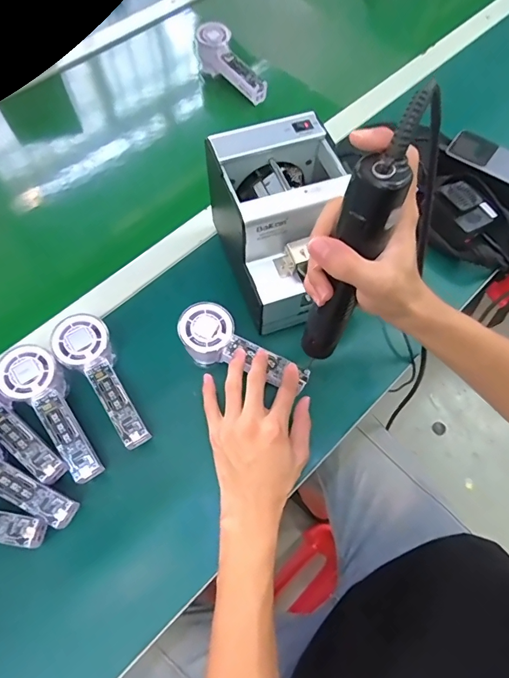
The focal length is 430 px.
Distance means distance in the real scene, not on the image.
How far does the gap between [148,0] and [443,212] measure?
1.09 metres

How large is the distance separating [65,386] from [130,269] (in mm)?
192

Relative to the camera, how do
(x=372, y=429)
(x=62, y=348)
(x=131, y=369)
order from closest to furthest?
(x=62, y=348) → (x=131, y=369) → (x=372, y=429)

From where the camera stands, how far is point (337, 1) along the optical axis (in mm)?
1052

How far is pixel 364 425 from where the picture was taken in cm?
67.0

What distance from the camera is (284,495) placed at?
1.301 ft

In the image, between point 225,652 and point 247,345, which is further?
point 247,345

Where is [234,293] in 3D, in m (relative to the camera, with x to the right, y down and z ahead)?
(-0.025, -0.057, 0.537)

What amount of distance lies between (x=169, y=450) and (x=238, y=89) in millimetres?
590

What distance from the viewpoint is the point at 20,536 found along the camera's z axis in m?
0.39

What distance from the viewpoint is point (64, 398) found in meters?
0.46

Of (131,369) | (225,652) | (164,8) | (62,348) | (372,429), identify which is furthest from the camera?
(164,8)

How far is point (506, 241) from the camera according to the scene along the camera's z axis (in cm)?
55.4

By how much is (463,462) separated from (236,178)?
1.11m

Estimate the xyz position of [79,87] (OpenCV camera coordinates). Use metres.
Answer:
(-0.382, -0.551, 0.940)

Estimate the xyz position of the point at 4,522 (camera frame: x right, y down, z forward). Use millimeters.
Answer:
(-230, 169, 395)

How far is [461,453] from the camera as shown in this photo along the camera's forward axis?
4.013 ft

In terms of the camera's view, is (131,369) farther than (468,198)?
No

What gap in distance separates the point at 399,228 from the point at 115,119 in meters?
0.89

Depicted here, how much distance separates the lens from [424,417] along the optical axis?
1236 mm

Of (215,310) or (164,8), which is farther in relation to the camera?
(164,8)

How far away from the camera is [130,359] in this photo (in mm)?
502
